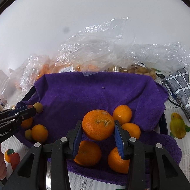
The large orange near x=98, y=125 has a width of 0.038 metres.
